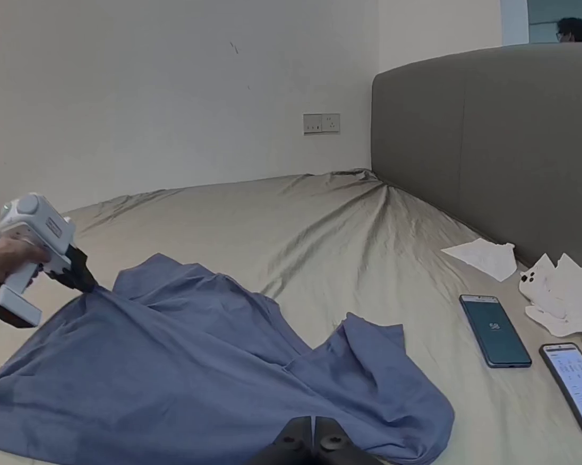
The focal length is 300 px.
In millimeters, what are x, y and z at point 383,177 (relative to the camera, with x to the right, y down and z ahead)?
(412, -261, 1320)

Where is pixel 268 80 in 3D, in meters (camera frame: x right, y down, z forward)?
(-0.115, -0.711, 1.316)

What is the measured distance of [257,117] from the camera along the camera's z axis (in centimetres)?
136.9

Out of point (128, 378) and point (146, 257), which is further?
point (146, 257)

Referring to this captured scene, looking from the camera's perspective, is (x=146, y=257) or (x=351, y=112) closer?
(x=146, y=257)

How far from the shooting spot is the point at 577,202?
1.251ft

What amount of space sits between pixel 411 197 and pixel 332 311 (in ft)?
2.44

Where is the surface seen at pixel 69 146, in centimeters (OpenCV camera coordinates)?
(-112.5, -48.7, 126.0)

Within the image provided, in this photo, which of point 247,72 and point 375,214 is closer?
point 375,214

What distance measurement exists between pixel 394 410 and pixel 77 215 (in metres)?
1.52

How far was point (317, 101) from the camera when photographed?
1372 mm

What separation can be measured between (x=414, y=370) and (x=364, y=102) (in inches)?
54.04

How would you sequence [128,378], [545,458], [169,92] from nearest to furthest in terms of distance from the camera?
1. [545,458]
2. [128,378]
3. [169,92]

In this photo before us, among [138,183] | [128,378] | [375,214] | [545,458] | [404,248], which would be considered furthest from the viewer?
[138,183]

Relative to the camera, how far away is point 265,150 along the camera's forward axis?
143.0cm

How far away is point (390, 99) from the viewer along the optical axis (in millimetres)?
1157

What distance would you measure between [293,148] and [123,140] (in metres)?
0.83

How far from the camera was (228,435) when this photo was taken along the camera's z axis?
0.24 meters

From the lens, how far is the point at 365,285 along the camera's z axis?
510 mm

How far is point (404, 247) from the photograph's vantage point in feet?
2.13

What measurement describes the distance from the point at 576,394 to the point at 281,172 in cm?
140.3

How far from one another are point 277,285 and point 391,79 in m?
1.03

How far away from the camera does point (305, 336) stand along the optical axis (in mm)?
399
